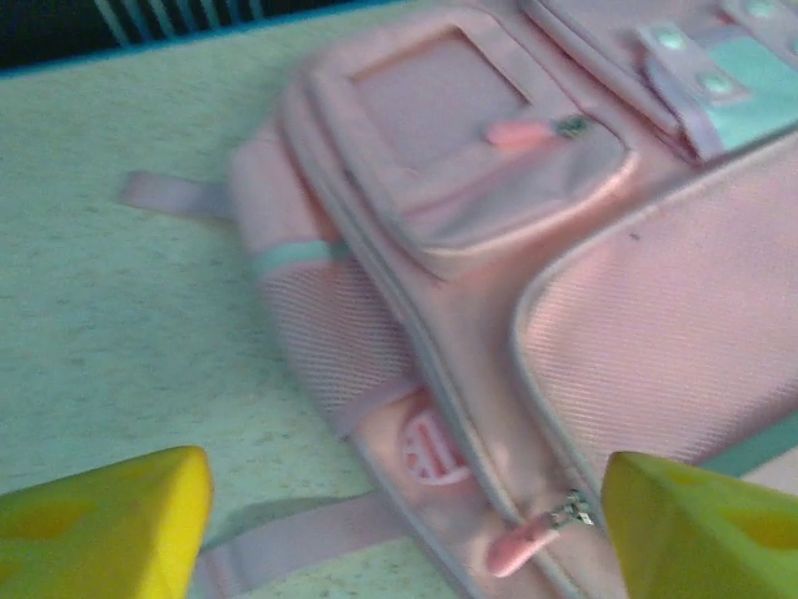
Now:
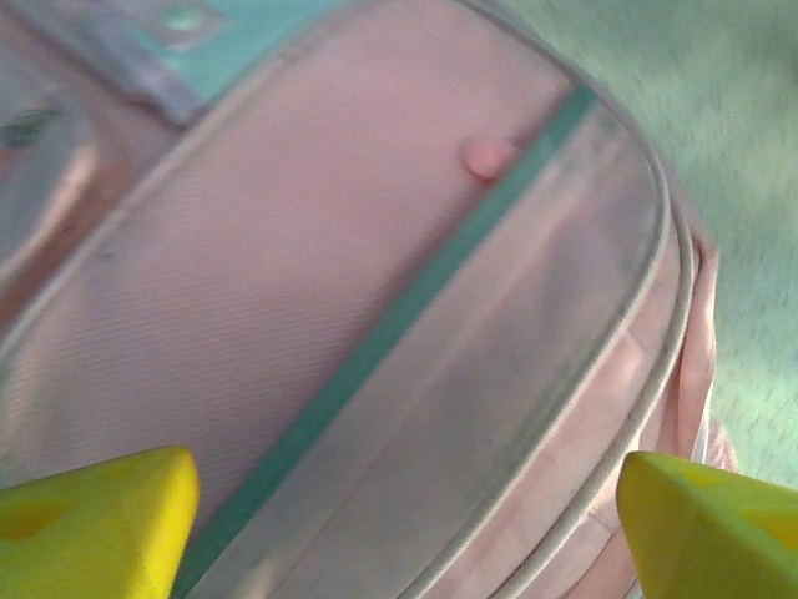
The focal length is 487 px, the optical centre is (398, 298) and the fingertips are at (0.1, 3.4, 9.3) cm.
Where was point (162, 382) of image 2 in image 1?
[655, 348]
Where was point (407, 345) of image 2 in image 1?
out of view
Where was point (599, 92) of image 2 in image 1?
out of view
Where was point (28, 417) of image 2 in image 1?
[549, 332]
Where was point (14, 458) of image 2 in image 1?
[533, 358]
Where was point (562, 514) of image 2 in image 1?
out of view
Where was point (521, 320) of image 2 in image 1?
out of view
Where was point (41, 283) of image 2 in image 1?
[578, 239]
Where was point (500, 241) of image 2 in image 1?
out of view
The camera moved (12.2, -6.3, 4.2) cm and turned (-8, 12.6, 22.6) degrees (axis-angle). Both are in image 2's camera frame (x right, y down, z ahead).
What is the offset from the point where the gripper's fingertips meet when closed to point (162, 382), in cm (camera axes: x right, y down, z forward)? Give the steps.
In image 1: (655, 348)
Lens distortion: small
With the camera's turn undone = (655, 348) rotated by (8, -12.6, -22.6) degrees = (521, 205)
Disparity in x = 521 - 162 = 359 px
Pixels from centre = 521 - 398 = 123 px
Depth = (focal length * move right - pixels from centre * move ahead) / disparity = (487 * 12.2 - 123 * 4.2) / 359 = (5941.4 - 516.6) / 359 = 5424.8 / 359 = 15.1 cm
Right of the camera = (x - centre x) * depth / focal length = (162 - 398) * 15.1 / 487 = -7.3 cm
Down from the camera = (y - centre y) * depth / focal length = (382 - 298) * 15.1 / 487 = 2.6 cm
From the fingertips = (right, down, depth) - fingertips = (-7.3, 2.6, 15.1) - (0.1, 3.4, 9.3) = (-7.4, -0.8, 5.8) cm
Between the fingers? no
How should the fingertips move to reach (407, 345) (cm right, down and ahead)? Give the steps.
In image 1: out of view, so can't triangulate
Depth ≈ 15.1 cm
Right of the camera = (x - centre x) * depth / focal length = (407 - 398) * 15.1 / 487 = 0.3 cm
Down from the camera = (y - centre y) * depth / focal length = (345 - 298) * 15.1 / 487 = 1.5 cm
From the fingertips = (right, down, depth) - fingertips = (0.3, 1.5, 15.1) - (0.1, 3.4, 9.3) = (0.2, -1.9, 5.8) cm
Between the fingers? no
